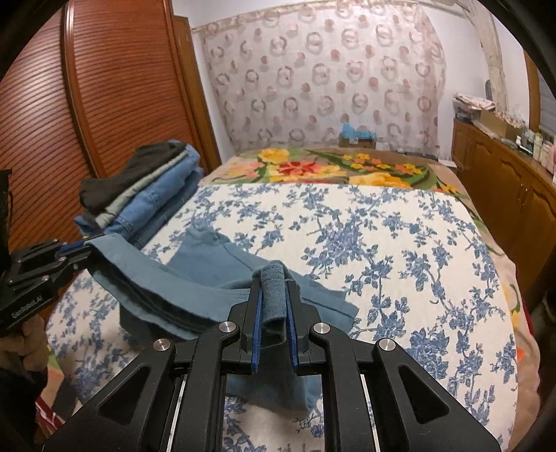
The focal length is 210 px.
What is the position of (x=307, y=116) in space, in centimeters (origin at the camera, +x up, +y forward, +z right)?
(106.2, 179.1, 33.0)

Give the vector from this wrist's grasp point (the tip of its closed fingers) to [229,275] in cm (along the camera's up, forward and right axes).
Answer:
(-1.6, 11.0, -5.0)

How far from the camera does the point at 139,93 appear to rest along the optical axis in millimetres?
745

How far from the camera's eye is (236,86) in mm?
1766

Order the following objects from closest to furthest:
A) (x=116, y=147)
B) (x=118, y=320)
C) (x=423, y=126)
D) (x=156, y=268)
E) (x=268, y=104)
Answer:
(x=156, y=268) < (x=118, y=320) < (x=116, y=147) < (x=423, y=126) < (x=268, y=104)

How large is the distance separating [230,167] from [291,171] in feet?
1.238

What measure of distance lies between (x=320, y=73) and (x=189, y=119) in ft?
3.996

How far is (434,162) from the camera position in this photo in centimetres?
102.7

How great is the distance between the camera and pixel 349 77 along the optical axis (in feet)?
4.670

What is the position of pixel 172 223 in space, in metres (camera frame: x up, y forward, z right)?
(0.012, 0.365, -0.183)

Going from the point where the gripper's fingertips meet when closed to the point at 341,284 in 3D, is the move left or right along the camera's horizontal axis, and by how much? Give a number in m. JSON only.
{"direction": "right", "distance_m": 0.071}

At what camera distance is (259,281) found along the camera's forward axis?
11.4cm

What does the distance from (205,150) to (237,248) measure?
124.9cm

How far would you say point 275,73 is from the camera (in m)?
1.593

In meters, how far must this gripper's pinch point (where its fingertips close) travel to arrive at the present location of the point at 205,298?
0.045

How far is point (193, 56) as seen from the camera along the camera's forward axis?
1.492 metres

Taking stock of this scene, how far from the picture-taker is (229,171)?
118.3cm

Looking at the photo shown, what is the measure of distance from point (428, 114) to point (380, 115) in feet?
1.556

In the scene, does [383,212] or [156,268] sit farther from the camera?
[383,212]

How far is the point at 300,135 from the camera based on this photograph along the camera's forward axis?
193.6 cm

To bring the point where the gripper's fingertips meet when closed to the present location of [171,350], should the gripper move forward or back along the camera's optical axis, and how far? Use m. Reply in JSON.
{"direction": "back", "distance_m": 0.070}

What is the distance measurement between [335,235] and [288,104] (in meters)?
1.912

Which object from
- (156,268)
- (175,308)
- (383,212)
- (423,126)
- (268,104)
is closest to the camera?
(175,308)

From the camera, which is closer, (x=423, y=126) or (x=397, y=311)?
(x=397, y=311)

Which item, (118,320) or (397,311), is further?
(118,320)

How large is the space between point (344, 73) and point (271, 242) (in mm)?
1893

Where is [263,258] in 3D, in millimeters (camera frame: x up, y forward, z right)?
(-34, 256, -11)
